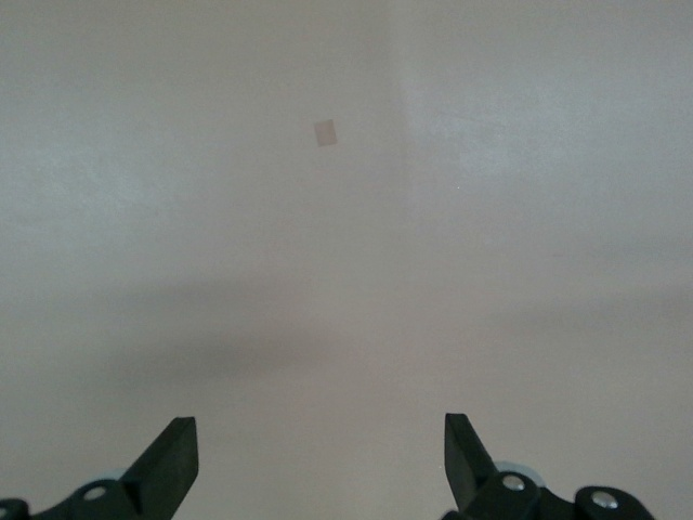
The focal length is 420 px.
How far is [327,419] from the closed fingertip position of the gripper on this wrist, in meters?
0.433

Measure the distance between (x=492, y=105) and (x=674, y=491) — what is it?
0.592 meters

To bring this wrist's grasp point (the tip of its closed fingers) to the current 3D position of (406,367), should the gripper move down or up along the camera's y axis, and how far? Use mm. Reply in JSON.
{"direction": "down", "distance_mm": 75}

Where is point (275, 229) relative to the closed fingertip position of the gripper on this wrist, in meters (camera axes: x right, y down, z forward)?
(-0.083, -0.107, 0.364)

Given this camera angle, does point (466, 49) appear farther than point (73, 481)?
No

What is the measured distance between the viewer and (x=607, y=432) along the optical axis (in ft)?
1.885

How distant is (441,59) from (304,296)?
1.096 ft

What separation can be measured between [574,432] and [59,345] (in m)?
0.707

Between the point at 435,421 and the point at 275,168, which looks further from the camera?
the point at 435,421

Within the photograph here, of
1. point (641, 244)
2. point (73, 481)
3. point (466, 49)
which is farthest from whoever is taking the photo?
point (73, 481)

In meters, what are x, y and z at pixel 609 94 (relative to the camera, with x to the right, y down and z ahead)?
(0.314, -0.206, 0.504)

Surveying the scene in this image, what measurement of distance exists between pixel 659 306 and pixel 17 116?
2.770 ft

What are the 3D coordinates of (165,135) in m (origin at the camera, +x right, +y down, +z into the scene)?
(-0.226, -0.157, 0.510)

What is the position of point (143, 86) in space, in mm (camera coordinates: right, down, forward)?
(-248, -215, 501)

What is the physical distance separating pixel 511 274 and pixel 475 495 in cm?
46.6

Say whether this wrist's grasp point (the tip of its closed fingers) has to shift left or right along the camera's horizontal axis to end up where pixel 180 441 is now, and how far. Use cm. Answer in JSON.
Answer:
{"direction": "left", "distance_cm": 4.5}

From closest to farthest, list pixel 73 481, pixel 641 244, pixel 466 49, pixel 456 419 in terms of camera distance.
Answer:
pixel 456 419 → pixel 466 49 → pixel 641 244 → pixel 73 481

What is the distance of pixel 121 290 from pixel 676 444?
2.557 ft

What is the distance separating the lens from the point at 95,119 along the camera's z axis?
0.507 m

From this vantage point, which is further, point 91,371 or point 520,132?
point 91,371

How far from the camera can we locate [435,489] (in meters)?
0.588

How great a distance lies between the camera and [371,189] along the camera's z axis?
52.1cm

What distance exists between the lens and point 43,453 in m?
0.575

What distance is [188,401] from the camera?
22.26 inches

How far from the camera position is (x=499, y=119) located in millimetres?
508

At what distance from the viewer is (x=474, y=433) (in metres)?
0.129

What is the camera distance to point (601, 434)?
0.575 metres
